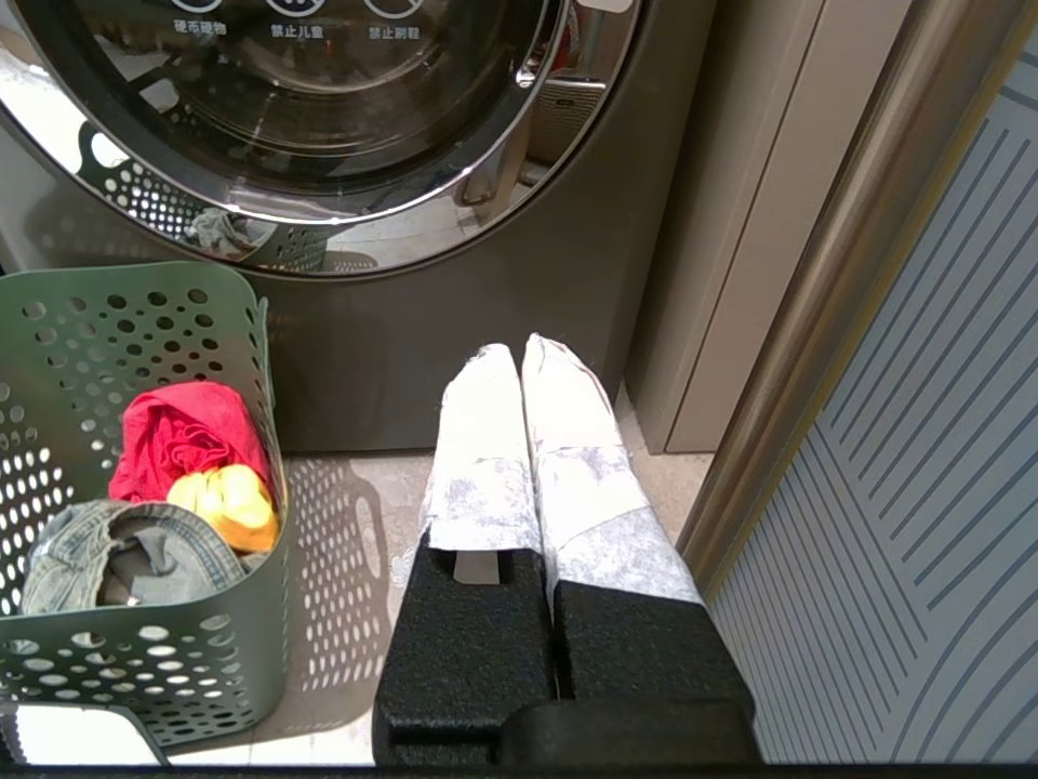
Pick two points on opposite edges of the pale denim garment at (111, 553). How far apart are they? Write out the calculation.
Real size ≈ 17.8 cm
Endpoints: (28, 560), (226, 545)
Size in the image = √((226 - 28)² + (560 - 545)²) = 199 px
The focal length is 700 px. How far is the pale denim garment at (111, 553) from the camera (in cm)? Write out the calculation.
Distance from the camera = focal length · real size / size in the image = 700 · 17.8 / 199 = 62.6 cm
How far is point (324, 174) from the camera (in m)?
0.612
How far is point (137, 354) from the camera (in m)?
0.714
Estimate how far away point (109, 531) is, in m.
0.593
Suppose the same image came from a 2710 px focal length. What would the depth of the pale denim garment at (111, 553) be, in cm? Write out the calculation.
Distance from the camera = focal length · real size / size in the image = 2710 · 17.8 / 199 = 242.4 cm
